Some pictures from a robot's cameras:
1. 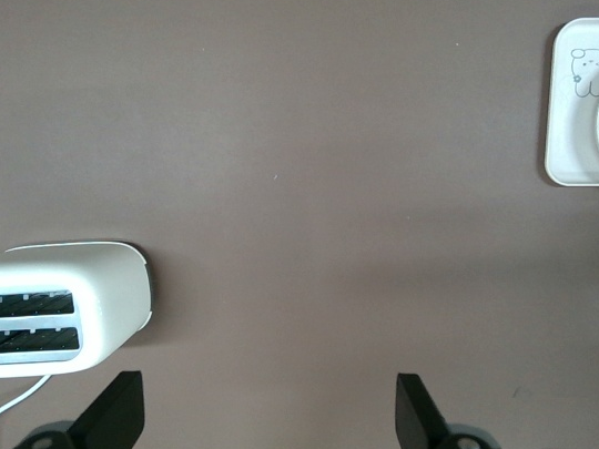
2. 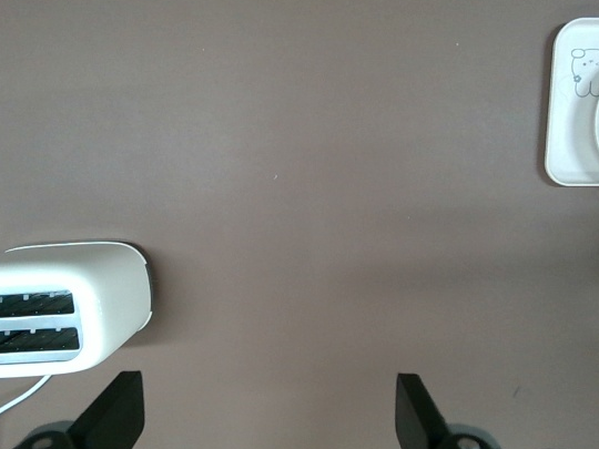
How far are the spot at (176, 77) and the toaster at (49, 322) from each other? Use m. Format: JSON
{"estimate_m": 0.352}
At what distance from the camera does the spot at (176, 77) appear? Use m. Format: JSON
{"estimate_m": 0.592}
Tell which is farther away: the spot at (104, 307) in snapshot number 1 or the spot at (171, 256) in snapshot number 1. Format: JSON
{"estimate": "spot at (171, 256) in snapshot number 1"}
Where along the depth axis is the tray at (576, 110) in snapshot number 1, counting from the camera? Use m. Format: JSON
{"estimate_m": 0.594}
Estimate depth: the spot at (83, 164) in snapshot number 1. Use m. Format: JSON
{"estimate_m": 0.604}
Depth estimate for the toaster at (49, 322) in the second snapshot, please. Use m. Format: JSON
{"estimate_m": 0.478}
